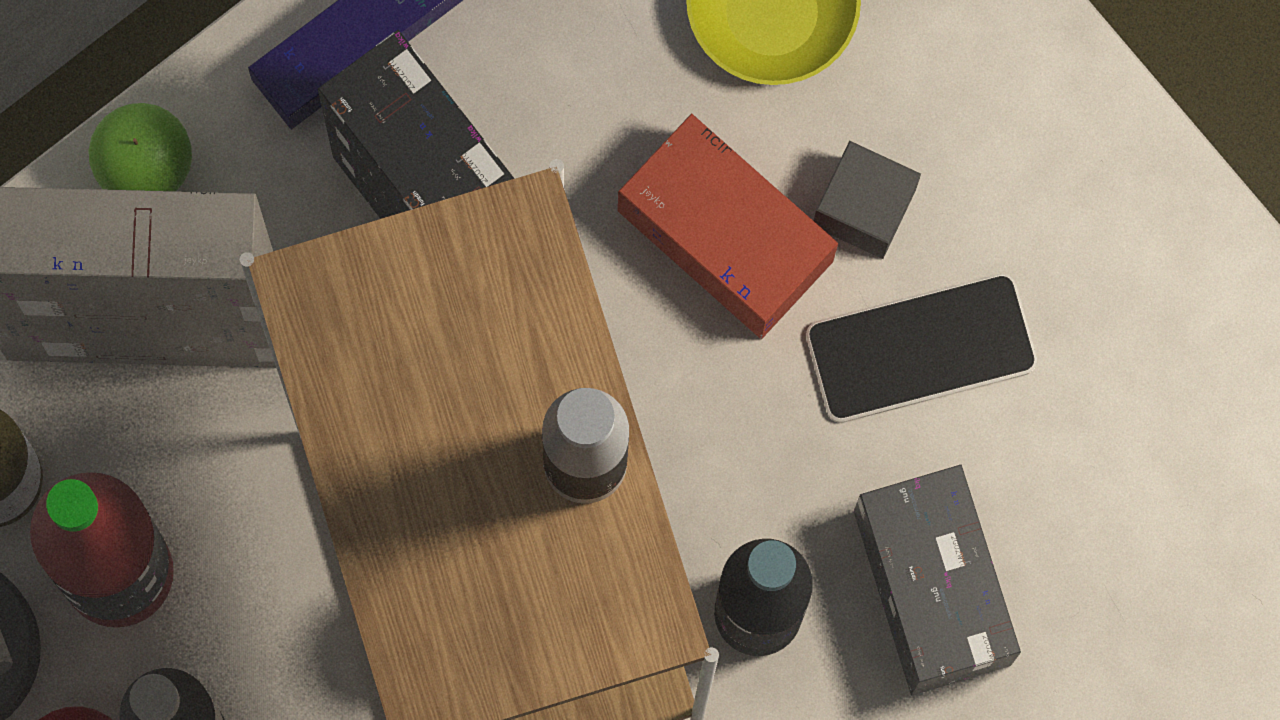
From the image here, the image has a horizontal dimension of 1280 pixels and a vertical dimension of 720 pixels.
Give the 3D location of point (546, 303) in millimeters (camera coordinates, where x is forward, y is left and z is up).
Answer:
(2641, 52, 32)

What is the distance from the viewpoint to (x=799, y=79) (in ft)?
10.628

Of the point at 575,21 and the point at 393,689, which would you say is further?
the point at 575,21

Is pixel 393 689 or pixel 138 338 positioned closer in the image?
pixel 393 689

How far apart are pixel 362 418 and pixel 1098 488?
0.759 metres

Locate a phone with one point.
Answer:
(921,348)

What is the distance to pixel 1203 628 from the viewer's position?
3.208m

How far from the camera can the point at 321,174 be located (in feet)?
10.687

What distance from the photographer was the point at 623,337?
3239 mm

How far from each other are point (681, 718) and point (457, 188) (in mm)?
393

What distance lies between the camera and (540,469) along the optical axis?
262.4cm

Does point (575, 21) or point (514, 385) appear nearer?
point (514, 385)

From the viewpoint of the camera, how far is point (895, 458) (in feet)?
10.585

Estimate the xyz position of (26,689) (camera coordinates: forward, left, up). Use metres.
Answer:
(3.169, 0.411, -0.221)

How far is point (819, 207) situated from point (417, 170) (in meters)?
0.304

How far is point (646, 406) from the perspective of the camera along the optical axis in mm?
3231

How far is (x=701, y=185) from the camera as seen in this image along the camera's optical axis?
319.4 centimetres

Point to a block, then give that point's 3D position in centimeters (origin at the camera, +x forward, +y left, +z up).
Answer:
(866, 199), at (320.4, -15.3, 10.9)

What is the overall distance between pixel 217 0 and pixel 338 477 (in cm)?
154.8
